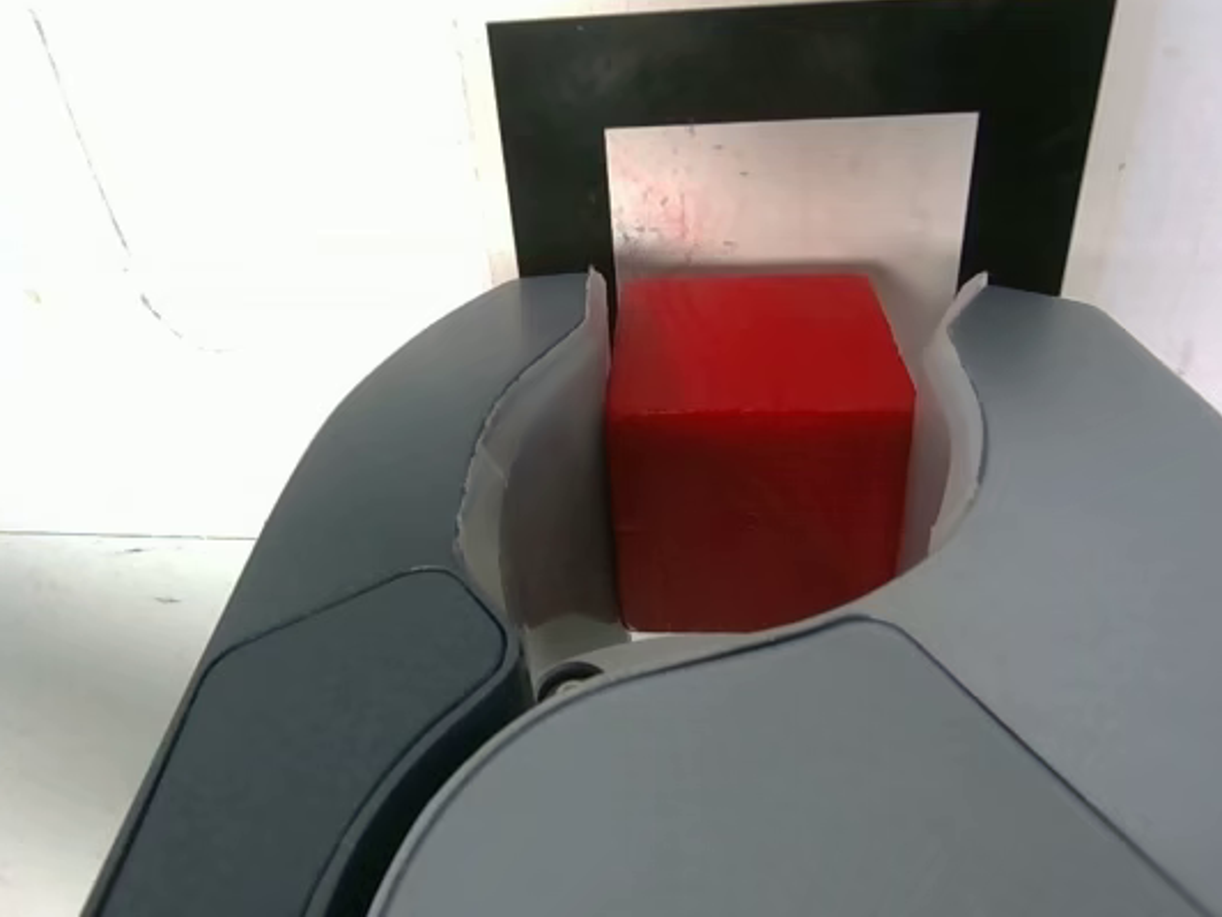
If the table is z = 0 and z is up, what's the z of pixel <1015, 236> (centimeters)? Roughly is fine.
0 cm

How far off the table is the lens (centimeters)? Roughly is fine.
15 cm

